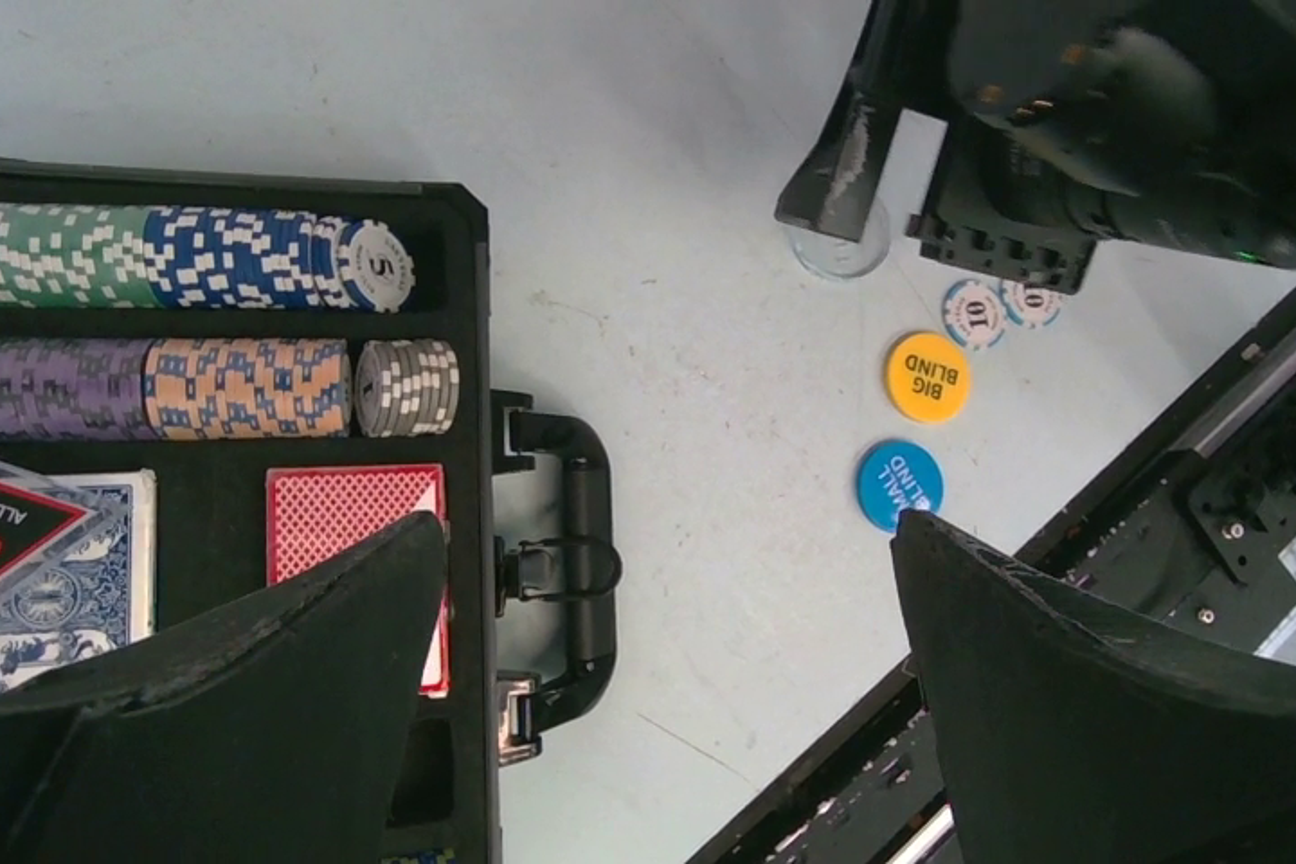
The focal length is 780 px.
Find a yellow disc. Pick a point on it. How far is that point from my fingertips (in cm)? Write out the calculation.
Where the fingertips would meet: at (667, 527), depth ~ 14.9 cm
Yellow disc: at (927, 378), depth ~ 42.8 cm
Ahead = object depth - fingertip depth = 42.8 - 14.9 = 27.9 cm
Right of the fingertips ~ 14.1 cm
Down from the fingertips ~ -4.9 cm
Straight-line distance = sqrt(ahead**2 + right**2 + down**2) = sqrt(27.9**2 + 14.1**2 + (-4.9)**2) = 31.6 cm
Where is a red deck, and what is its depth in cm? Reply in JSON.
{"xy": [350, 515], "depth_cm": 30.3}
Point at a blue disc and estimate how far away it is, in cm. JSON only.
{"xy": [899, 483], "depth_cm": 41.9}
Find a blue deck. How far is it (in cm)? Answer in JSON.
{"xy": [62, 603], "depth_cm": 27.8}
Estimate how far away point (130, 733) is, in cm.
6.4
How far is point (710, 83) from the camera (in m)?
0.417
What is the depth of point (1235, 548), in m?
0.458
